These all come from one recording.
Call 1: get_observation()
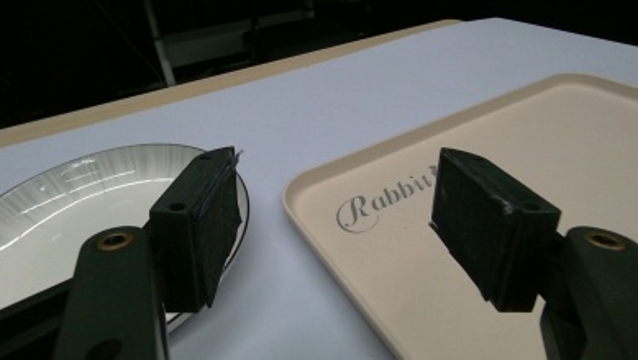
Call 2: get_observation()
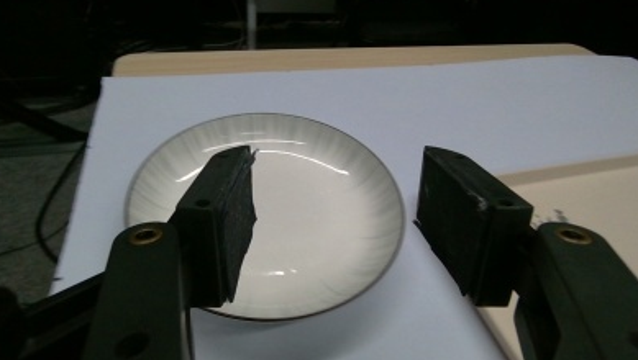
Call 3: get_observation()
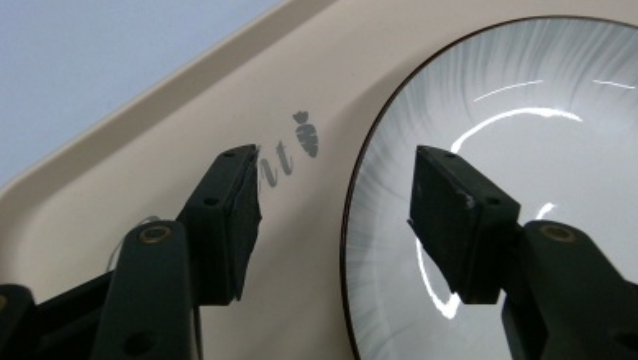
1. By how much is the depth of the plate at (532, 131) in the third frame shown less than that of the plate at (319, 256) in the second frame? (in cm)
9.2
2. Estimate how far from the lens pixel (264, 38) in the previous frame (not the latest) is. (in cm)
168.5
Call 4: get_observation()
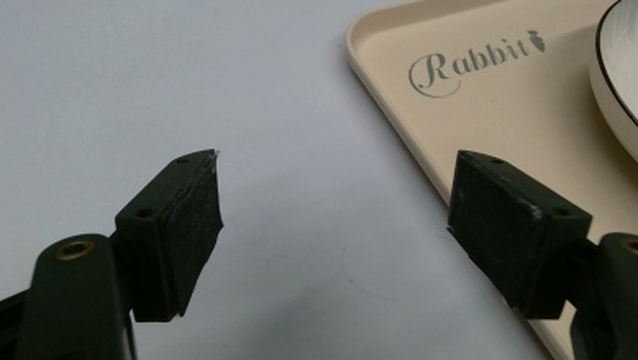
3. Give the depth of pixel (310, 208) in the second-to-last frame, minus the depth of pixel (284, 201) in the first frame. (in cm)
-10.7
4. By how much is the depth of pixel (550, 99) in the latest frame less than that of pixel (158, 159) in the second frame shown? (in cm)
5.5
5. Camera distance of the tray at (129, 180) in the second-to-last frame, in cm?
13.4
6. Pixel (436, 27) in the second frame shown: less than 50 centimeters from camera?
Nope
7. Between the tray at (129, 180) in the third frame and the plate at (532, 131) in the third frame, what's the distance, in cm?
16.3
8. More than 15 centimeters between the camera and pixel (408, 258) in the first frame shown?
Yep
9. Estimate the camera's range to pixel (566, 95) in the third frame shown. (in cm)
14.5
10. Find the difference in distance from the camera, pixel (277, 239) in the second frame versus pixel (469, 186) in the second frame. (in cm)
16.2
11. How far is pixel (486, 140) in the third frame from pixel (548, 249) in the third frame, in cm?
8.7
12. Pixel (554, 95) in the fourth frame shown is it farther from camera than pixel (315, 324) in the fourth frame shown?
Yep
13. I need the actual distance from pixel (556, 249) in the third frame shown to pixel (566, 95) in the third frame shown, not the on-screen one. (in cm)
10.7
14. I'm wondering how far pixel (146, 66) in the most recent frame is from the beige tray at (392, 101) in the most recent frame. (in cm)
13.5
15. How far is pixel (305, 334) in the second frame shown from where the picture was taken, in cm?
20.2
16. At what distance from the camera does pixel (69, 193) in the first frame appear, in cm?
26.0
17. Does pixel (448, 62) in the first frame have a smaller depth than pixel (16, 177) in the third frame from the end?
Yep
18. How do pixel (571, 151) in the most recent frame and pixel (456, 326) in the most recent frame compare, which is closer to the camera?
pixel (456, 326) in the most recent frame
